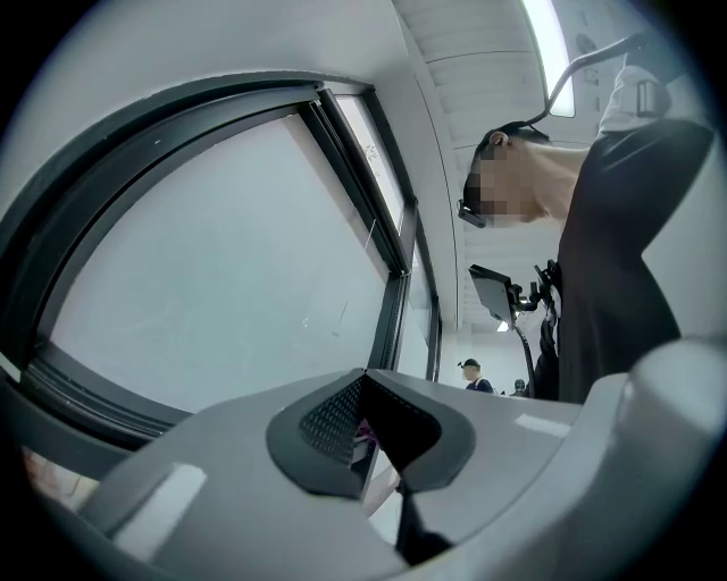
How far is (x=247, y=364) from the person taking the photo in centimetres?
28.3

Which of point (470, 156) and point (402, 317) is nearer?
point (402, 317)

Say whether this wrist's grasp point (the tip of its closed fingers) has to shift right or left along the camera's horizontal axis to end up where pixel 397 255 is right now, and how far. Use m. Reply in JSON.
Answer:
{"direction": "right", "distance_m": 0.149}

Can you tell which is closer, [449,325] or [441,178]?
[441,178]

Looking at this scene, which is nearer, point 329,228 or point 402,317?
point 329,228

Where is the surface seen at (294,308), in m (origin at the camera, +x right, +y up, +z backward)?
(-0.170, -0.046, -0.400)

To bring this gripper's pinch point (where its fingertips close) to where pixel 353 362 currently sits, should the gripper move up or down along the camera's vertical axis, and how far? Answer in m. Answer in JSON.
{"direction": "down", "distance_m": 0.222}

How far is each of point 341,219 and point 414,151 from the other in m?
1.139

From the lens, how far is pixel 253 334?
30.4 cm

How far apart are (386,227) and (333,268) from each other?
307 mm

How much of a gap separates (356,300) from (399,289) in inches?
12.33

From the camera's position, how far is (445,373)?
109.27 inches

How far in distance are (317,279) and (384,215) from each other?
1.236ft

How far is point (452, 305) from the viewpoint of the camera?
2.707m

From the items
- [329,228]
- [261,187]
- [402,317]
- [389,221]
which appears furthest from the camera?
[402,317]

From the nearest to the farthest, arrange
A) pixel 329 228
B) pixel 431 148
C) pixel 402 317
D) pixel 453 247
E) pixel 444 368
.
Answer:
pixel 329 228 < pixel 402 317 < pixel 431 148 < pixel 453 247 < pixel 444 368

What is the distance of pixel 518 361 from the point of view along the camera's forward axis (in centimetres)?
260.0

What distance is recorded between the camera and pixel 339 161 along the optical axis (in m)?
0.486

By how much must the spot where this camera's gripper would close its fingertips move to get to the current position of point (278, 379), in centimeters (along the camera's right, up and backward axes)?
(-20.3, -15.2, -23.0)

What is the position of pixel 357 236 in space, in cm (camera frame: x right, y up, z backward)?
(-2.9, 20.9, -65.8)

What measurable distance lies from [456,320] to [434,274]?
4.653ft

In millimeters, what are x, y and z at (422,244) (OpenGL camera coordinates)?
(636, 499, -1813)

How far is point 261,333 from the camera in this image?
32.0 centimetres

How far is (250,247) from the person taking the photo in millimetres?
303

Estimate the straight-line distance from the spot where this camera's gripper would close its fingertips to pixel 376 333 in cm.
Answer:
68.9

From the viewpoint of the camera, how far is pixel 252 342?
0.983ft

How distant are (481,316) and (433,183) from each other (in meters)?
2.700
